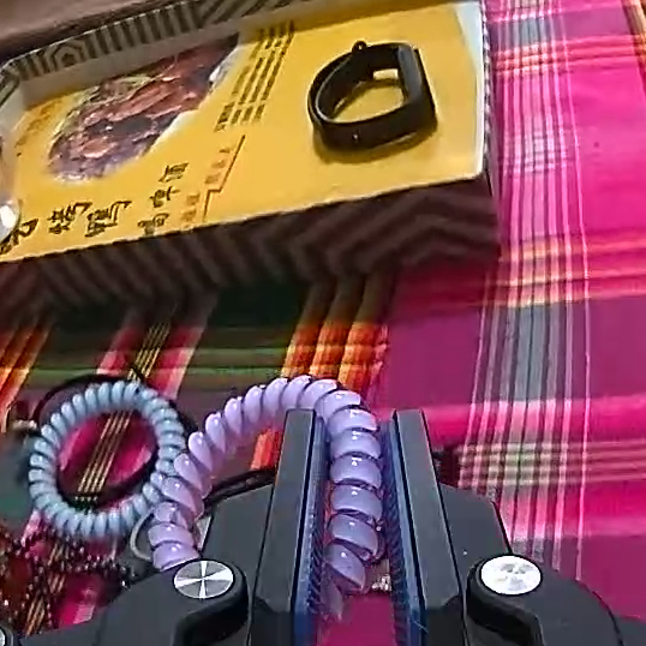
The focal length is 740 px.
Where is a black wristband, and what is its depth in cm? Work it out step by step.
Location: (362, 63)
Edges: (310, 113), (425, 78)
Span in the image = √((425 - 310)² + (113 - 78)²) = 120 px
Physical span ≈ 5.4 cm
Distance = focal length · physical span / span in the image = 740 · 5.4 / 120 = 33.3 cm
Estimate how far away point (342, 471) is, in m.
0.115
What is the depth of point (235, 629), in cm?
7.4
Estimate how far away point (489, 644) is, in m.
0.072
